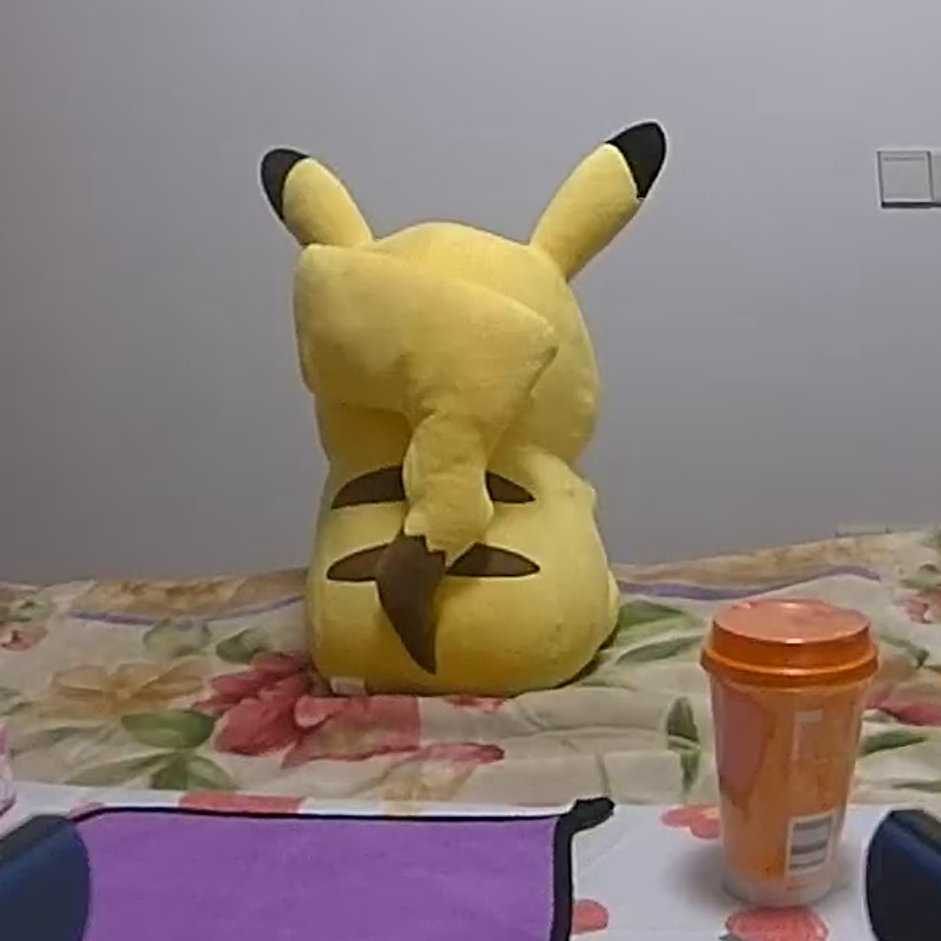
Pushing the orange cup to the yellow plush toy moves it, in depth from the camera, farther
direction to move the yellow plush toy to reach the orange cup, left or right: right
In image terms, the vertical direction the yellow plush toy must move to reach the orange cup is down.
